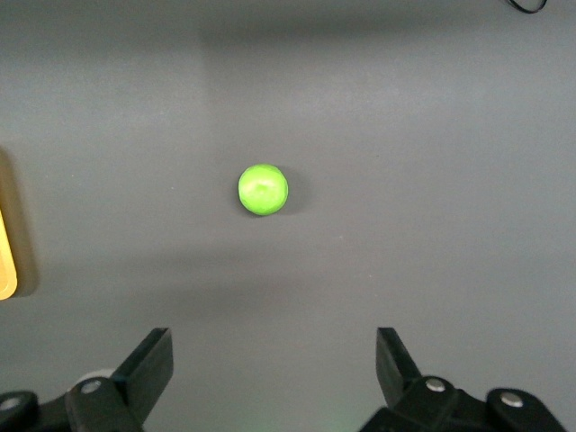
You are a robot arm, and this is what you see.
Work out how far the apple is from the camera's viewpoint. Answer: Depth: 19.7 in.
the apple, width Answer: I'd put it at 2.9 in.
